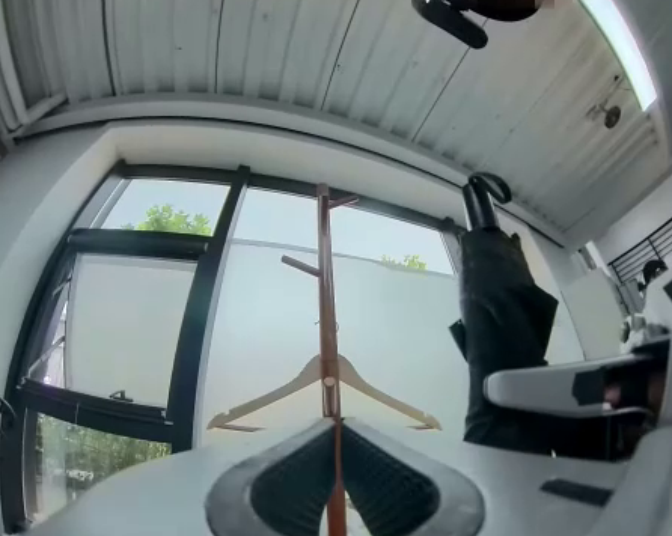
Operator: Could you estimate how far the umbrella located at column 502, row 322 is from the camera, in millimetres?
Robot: The camera is 140 millimetres from the umbrella located at column 502, row 322.
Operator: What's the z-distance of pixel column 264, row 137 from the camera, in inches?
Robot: It's about 50.2 inches away.
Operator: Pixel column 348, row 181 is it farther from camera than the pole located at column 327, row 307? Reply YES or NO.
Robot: YES
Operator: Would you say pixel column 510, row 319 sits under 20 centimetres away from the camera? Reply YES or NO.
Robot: YES
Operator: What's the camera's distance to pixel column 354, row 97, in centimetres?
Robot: Roughly 134.9 centimetres.
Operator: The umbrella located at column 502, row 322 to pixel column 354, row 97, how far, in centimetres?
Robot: It's about 168.1 centimetres.
